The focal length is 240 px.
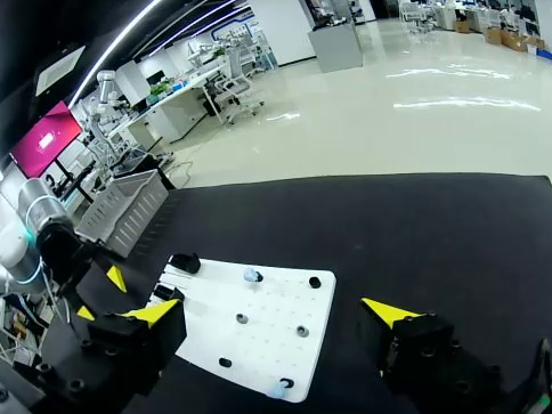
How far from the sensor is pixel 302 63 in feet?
14.927

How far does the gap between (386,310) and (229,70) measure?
3641 millimetres

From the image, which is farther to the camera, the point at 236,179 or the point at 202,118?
the point at 202,118

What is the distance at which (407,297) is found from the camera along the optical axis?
221 millimetres

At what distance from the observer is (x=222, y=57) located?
3.770 m

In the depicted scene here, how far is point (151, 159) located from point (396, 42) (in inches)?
192.14

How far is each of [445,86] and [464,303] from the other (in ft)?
9.389

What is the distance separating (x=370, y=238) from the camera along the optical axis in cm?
29.4

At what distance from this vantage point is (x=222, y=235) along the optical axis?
408mm

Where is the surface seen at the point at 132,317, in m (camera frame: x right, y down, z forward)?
(-0.052, 0.039, 0.069)

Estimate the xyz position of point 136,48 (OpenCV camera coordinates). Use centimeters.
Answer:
(-345.3, -400.2, 427.8)

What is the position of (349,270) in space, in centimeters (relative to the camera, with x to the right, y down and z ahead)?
(8.8, 7.6, 27.4)

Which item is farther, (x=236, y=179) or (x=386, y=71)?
(x=386, y=71)

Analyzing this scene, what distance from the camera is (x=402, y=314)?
0.080m

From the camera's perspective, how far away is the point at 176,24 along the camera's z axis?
4.176 m

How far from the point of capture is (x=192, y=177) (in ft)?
8.177

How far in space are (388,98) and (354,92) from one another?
1.637 ft

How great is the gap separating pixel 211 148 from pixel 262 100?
1.217m

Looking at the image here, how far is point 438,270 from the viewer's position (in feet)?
0.734

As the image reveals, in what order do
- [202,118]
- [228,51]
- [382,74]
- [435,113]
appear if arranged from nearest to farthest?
[435,113]
[382,74]
[228,51]
[202,118]

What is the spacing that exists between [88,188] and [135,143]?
8.772ft

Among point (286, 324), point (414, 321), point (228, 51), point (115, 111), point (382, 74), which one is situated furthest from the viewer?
point (228, 51)

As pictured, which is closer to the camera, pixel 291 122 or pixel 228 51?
pixel 291 122
